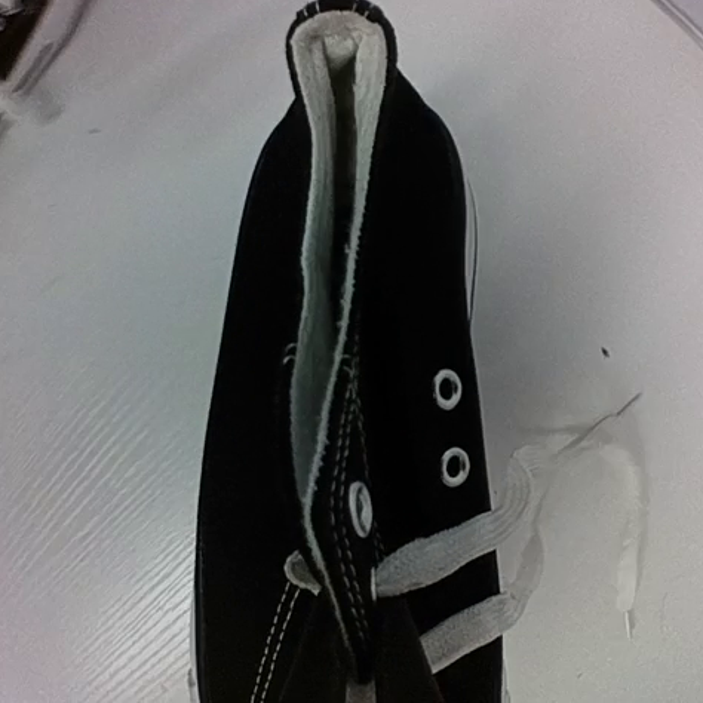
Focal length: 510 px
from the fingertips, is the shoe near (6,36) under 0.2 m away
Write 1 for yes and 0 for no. 0
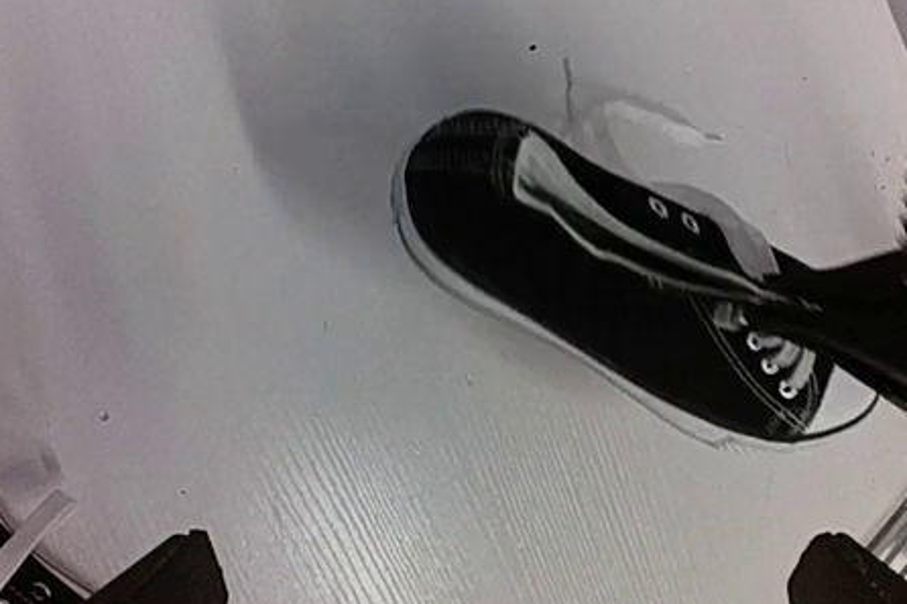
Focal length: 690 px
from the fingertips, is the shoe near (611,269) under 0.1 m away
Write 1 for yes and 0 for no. 0
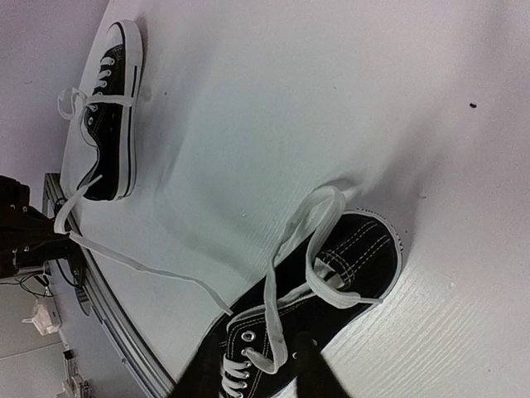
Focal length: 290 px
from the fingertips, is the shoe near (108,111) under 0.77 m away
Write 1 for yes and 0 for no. 1
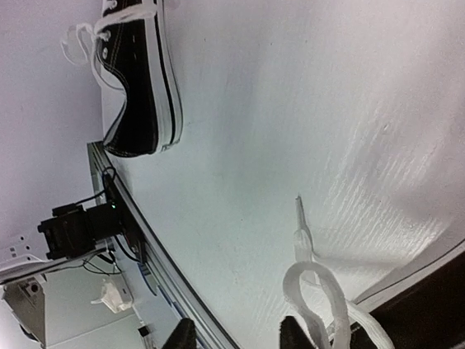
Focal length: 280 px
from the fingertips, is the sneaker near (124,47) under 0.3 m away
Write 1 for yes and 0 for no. 1
